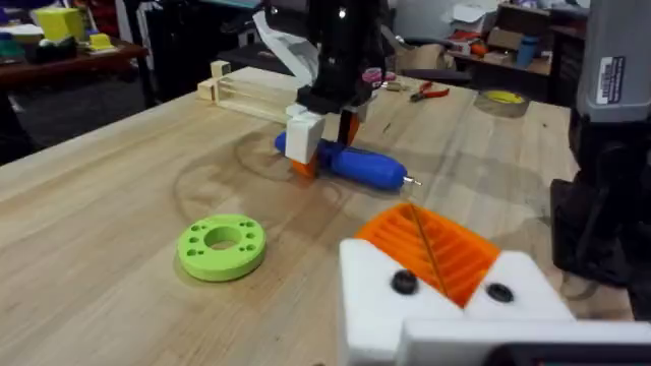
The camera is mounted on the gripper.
How far do you reckon the pale wooden box at x=244, y=92 is from pixel x=349, y=189? [centimetres]
34.5 cm
Check which of the pale wooden box at x=244, y=92 and pixel x=211, y=170 is farther from the camera.
the pale wooden box at x=244, y=92
What's the camera's distance to pixel x=34, y=256? [centimetres]
37.9 cm
How far is pixel x=261, y=80 from me, looking through this camera? [centimetres]
72.7 cm
pixel x=20, y=222 or pixel x=459, y=21 nearer to camera
pixel x=20, y=222
How far apart, point to point, are pixel x=504, y=23 and pixel x=20, y=222? [centimetres]
240.8 cm
